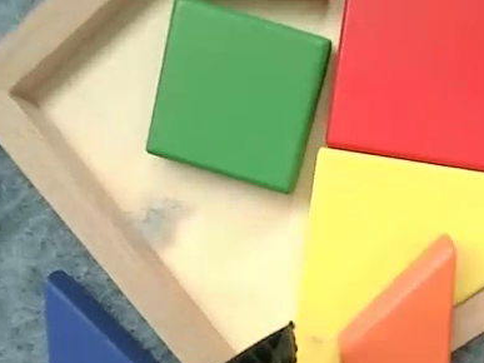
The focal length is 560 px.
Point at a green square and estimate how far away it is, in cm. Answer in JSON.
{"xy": [240, 93], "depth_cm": 12.6}
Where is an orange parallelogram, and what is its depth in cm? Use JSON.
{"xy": [397, 362], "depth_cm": 13.0}
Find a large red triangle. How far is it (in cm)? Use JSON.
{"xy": [453, 73], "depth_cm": 12.2}
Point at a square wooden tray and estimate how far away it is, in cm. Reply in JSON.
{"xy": [103, 209], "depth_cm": 13.8}
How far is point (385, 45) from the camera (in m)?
0.121
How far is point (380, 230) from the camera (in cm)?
13.1
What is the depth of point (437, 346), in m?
0.128
